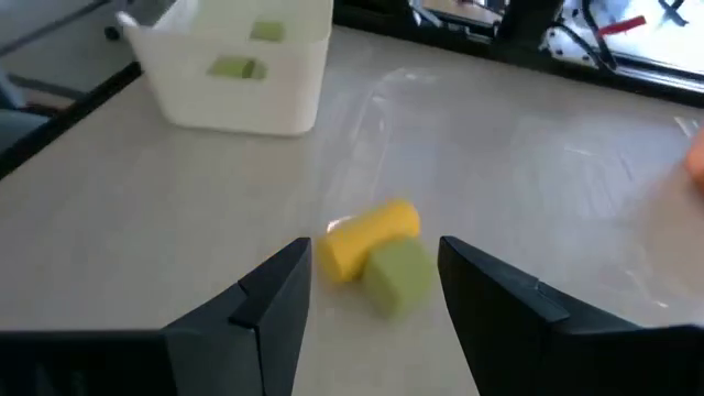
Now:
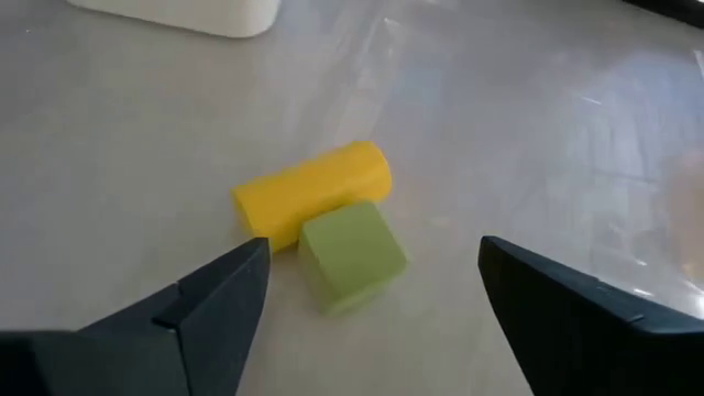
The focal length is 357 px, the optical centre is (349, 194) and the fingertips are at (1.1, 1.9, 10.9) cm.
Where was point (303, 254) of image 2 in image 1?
[368, 278]
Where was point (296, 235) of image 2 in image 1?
[362, 266]
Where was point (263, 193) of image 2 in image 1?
[342, 237]
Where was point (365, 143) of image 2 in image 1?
[399, 198]
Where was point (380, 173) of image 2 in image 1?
[413, 218]
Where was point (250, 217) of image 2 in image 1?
[336, 256]
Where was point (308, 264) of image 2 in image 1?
[373, 284]
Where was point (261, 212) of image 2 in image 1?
[342, 252]
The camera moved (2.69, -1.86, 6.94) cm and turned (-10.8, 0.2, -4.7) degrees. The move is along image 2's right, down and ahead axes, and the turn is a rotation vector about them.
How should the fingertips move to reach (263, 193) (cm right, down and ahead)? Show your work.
Same point in image 1: (342, 237)
Lens distortion: small
Without the rotation = (342, 237) rotated by (10.8, -0.2, 4.7) degrees = (340, 169)
Shift in x = 340 - 263 = 77 px
Pixels from centre = 340 - 349 = -9 px
Depth = (focal length * move right - pixels from centre * move ahead) / shift = (357 * 2.69 - (-9) * 6.94) / 77 = (960.33 - (-62.46)) / 77 = 1022.79 / 77 = 13.3 cm
Right of the camera = (x - centre x) * depth / focal length = (263 - 349) * 13.3 / 357 = -3.2 cm
Down from the camera = (y - centre y) * depth / focal length = (193 - 194) * 13.3 / 357 = 0.0 cm
Offset = (right, down, depth) - fingertips = (-3.2, 0.0, 13.3) - (1.1, 1.9, 10.9) = (-4.3, -1.9, 2.4) cm
Between the fingers? no
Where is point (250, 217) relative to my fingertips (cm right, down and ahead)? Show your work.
Same point in image 1: (336, 256)
Lens distortion: small
Without the rotation = (336, 256) rotated by (10.8, -0.2, 4.7) degrees = (333, 187)
Shift in x = 333 - 250 = 83 px
Pixels from centre = 333 - 349 = -16 px
Depth = (focal length * move right - pixels from centre * move ahead) / shift = (357 * 2.69 - (-16) * 6.94) / 83 = (960.33 - (-111.04)) / 83 = 1071.37 / 83 = 12.9 cm
Right of the camera = (x - centre x) * depth / focal length = (250 - 349) * 12.9 / 357 = -3.6 cm
Down from the camera = (y - centre y) * depth / focal length = (217 - 194) * 12.9 / 357 = 0.8 cm
Offset = (right, down, depth) - fingertips = (-3.6, 0.8, 12.9) - (1.1, 1.9, 10.9) = (-4.7, -1.1, 2.0) cm
Between the fingers? no
